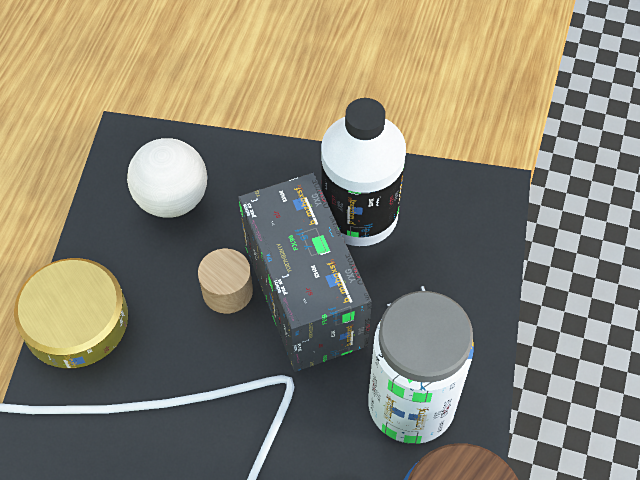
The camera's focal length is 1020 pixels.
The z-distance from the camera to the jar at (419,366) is 66cm.
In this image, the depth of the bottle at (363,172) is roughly 77cm.
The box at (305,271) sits 76cm from the camera.
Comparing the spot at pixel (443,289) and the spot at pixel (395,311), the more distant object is the spot at pixel (443,289).
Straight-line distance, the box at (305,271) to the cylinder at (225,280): 8cm.
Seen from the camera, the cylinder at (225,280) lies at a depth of 81cm.
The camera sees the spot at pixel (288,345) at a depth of 79cm.
